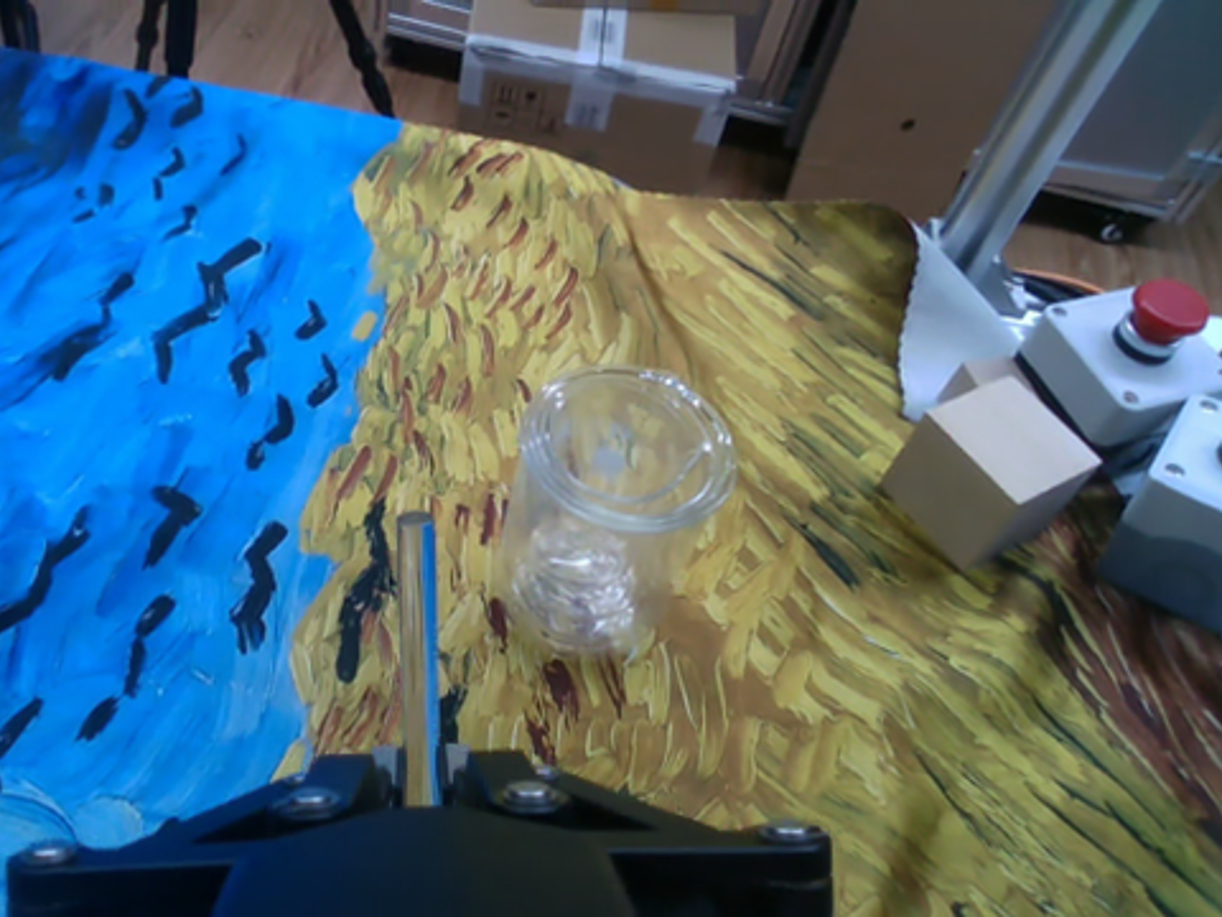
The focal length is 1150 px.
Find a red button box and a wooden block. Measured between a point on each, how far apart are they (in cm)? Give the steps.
Red button box: at (1126, 345), depth ≈ 56.4 cm
Wooden block: at (986, 472), depth ≈ 52.2 cm
Difference in the image plane ≈ 10.7 cm
Depth difference = 56.4 − 52.2 = 4.2 cm
Total distance = √(difference in the image plane² + depth difference²) = √(10.7² + 4.2²) = 11.5 cm
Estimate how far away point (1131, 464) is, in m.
0.584
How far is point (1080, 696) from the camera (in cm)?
52.2
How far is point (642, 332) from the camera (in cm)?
63.7
